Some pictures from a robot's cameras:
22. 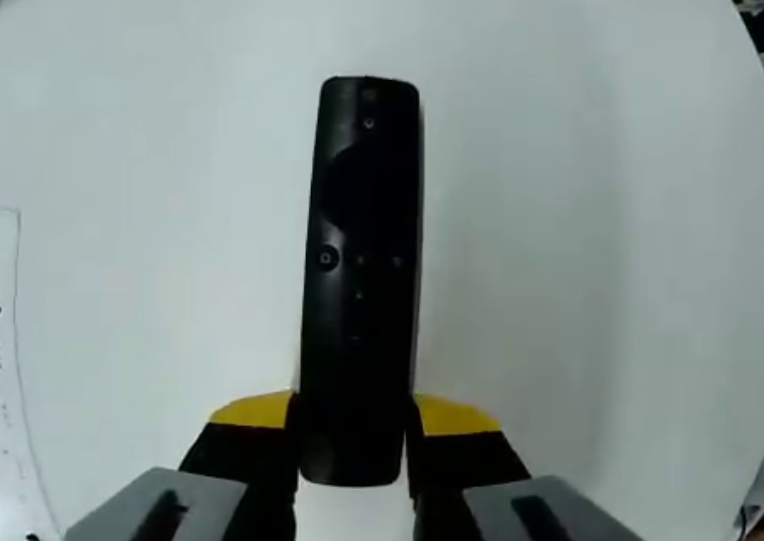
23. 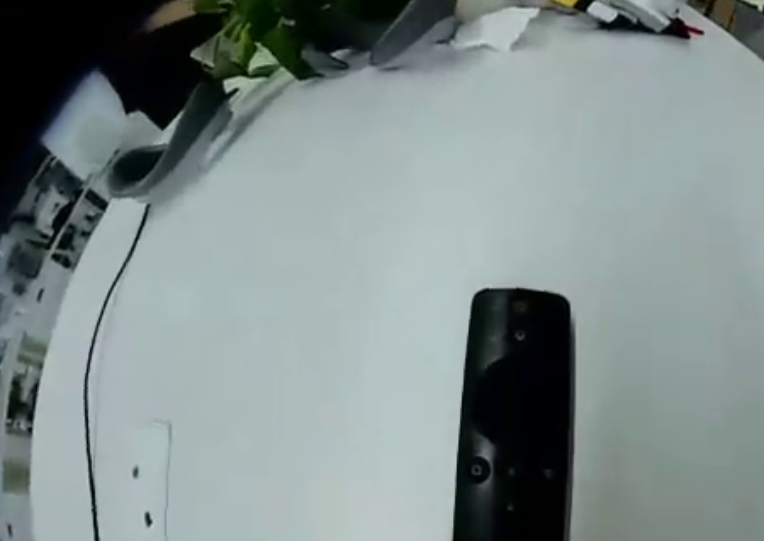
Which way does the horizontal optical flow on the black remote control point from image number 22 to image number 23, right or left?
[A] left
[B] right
[B] right
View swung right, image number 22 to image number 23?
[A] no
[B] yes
[A] no
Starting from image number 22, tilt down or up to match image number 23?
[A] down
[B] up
[B] up
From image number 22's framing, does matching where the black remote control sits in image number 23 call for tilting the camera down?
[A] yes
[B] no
[B] no
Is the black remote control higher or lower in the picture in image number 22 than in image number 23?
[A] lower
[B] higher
[B] higher
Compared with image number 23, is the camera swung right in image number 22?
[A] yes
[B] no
[A] yes
